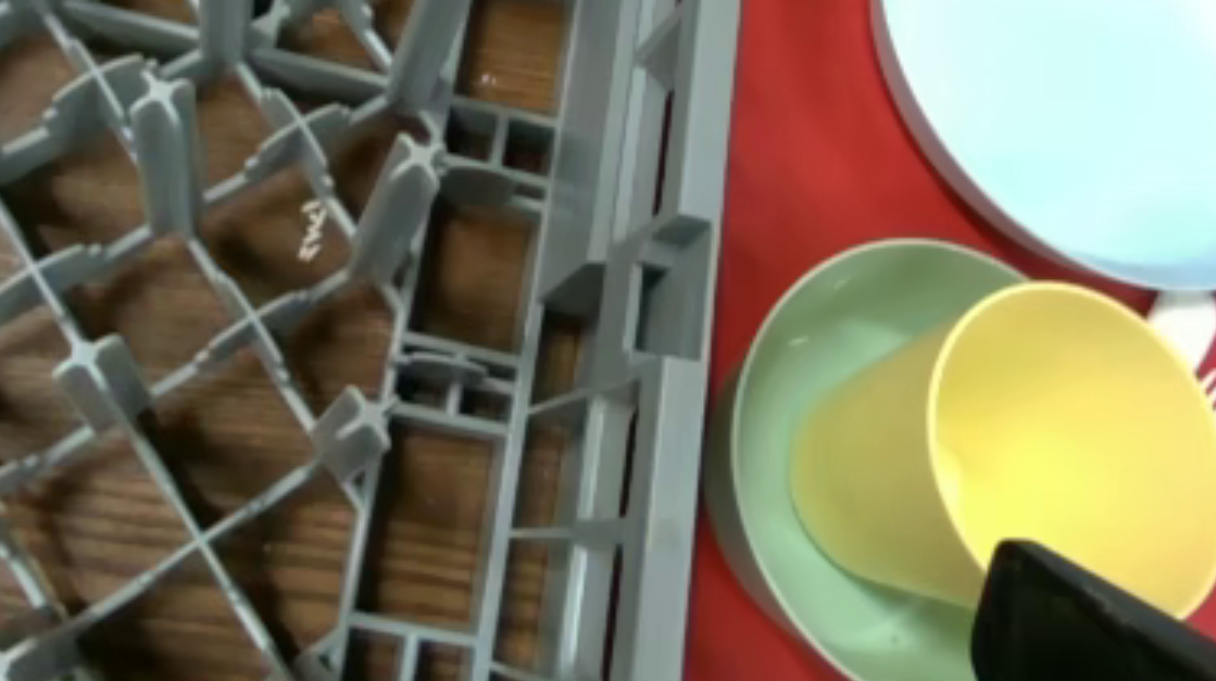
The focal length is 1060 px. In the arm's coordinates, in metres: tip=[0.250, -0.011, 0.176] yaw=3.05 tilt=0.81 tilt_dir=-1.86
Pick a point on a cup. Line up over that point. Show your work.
Cup: at (1025, 431)
Going straight down, the gripper lands at: (314, 586)
Gap right in the picture: about 0.177 m
Gap up in the picture: about 0.039 m
Picture right, in the arm's axes = (cos(yaw), sin(yaw)) = (cos(3.05), sin(3.05)) = (-0.996, 0.091)
Picture up, in the arm's axes = (-sin(yaw), cos(yaw)) = (-0.091, -0.996)
Move = gap right * picture right + gap up * picture up = 0.177 * (-0.996, 0.091) + 0.039 * (-0.091, -0.996) = (-0.180, -0.023) m
New position = tip + move = (0.250, -0.011) + (-0.180, -0.023) = (0.070, -0.034) m
Distance to move = sqrt((-0.180)^2 + (-0.023)^2) = 0.181 m
Lined up already (within 0.02 m)? 0.181 >= 0.02, so no
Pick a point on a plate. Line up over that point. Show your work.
Plate: at (1103, 34)
Going straight down, the gripper lands at: (314, 586)
Gap right in the picture: about 0.272 m
Gap up in the picture: about 0.191 m
Picture right, in the arm's axes = (cos(yaw), sin(yaw)) = (cos(3.05), sin(3.05)) = (-0.996, 0.091)
Picture up, in the arm's axes = (-sin(yaw), cos(yaw)) = (-0.091, -0.996)
Move = gap right * picture right + gap up * picture up = 0.272 * (-0.996, 0.091) + 0.191 * (-0.091, -0.996) = (-0.288, -0.165) m
New position = tip + move = (0.250, -0.011) + (-0.288, -0.165) = (-0.038, -0.176) m
Distance to move = sqrt((-0.288)^2 + (-0.165)^2) = 0.332 m
Lined up already (within 0.02 m)? 0.332 >= 0.02, so no
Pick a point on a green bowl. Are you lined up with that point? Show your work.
Green bowl: at (901, 285)
Going straight down, the gripper lands at: (314, 586)
Gap right in the picture: about 0.157 m
Gap up in the picture: about 0.082 m
Picture right, in the arm's axes = (cos(yaw), sin(yaw)) = (cos(3.05), sin(3.05)) = (-0.996, 0.091)
Picture up, in the arm's axes = (-sin(yaw), cos(yaw)) = (-0.091, -0.996)
Move = gap right * picture right + gap up * picture up = 0.157 * (-0.996, 0.091) + 0.082 * (-0.091, -0.996) = (-0.164, -0.067) m
New position = tip + move = (0.250, -0.011) + (-0.164, -0.067) = (0.086, -0.078) m
Distance to move = sqrt((-0.164)^2 + (-0.067)^2) = 0.177 m
Lined up (within 0.02 m)? 0.177 >= 0.02, so no
